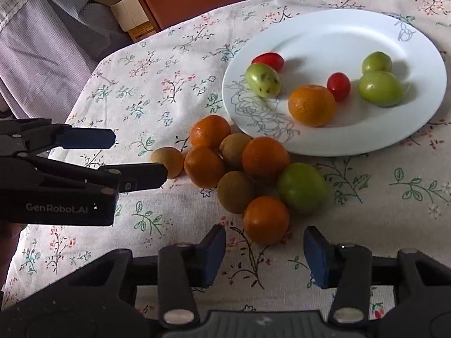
To centre the white plate seen at (319, 44), which direction would be counterproductive to pan, right or left?
left

Does a band rising from the image's bottom edge touch the tangerine seen at (311, 103) before it touches the green fruit seen at (302, 187)?
no

